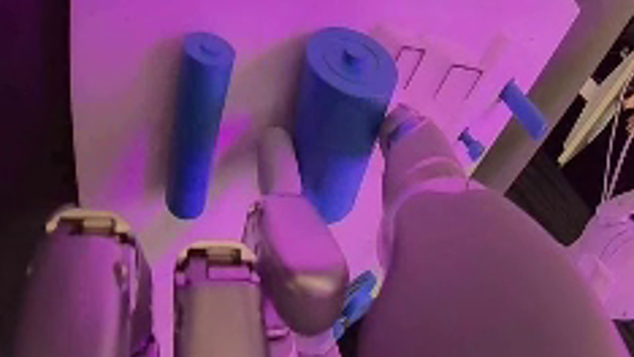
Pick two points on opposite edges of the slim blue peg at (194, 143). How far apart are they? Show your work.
Real size ~ 4.9 cm
Opposite edges: (183, 218), (211, 33)
Size in pixels = sqrt((211 - 183)**2 + (218 - 33)**2) = 187 px
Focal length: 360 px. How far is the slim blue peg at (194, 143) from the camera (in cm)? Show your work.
Depth = focal length * real size / size in pixels = 360 * 4.9 / 187 = 9.4 cm
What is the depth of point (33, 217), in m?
0.085
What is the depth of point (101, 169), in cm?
9.2
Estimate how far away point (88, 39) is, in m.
0.067
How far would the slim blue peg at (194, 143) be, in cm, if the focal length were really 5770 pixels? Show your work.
Depth = focal length * real size / size in pixels = 5770 * 4.9 / 187 = 151.2 cm
